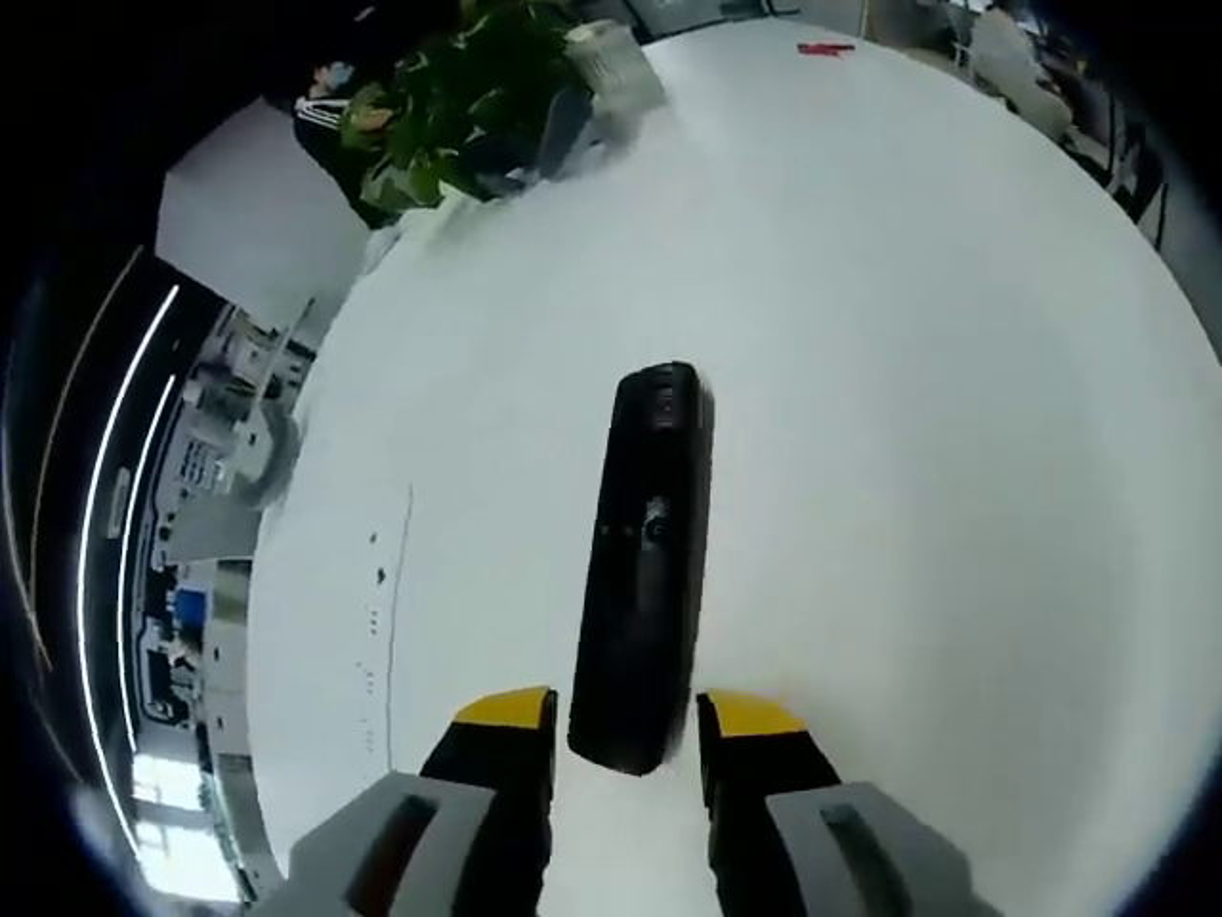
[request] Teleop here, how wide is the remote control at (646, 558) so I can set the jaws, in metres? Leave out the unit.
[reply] 0.040
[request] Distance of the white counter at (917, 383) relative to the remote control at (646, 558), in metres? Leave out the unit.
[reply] 0.124
